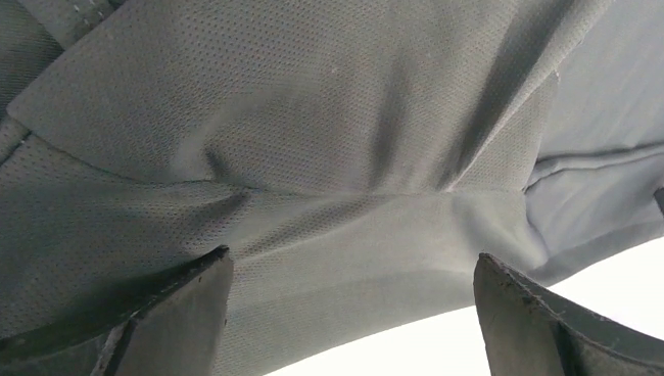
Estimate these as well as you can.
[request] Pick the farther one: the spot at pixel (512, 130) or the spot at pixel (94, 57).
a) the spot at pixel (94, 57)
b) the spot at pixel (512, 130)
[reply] b) the spot at pixel (512, 130)
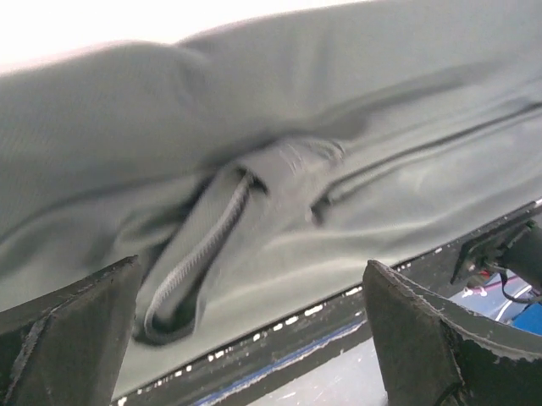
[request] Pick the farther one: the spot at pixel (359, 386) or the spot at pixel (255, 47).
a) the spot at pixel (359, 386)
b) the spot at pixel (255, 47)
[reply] a) the spot at pixel (359, 386)
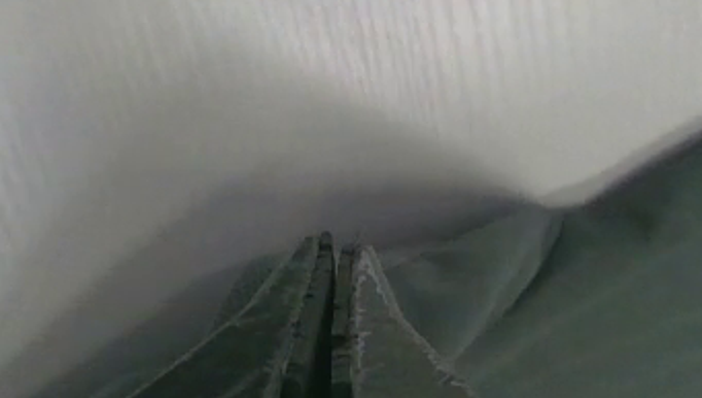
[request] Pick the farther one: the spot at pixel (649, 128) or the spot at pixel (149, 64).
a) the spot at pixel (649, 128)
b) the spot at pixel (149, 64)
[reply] a) the spot at pixel (649, 128)
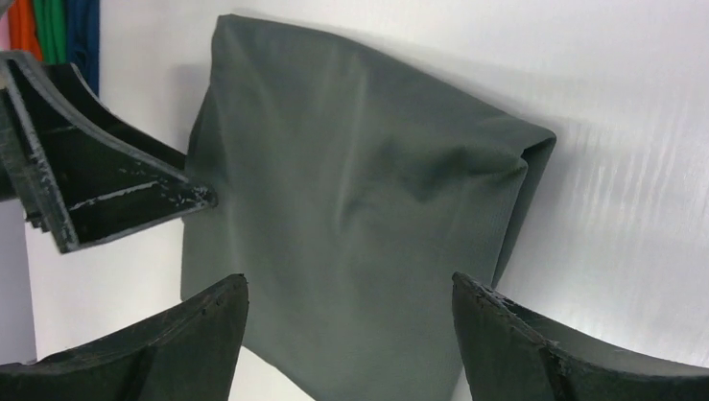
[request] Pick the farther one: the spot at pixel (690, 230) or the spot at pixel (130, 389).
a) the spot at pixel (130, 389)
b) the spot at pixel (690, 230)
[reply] b) the spot at pixel (690, 230)
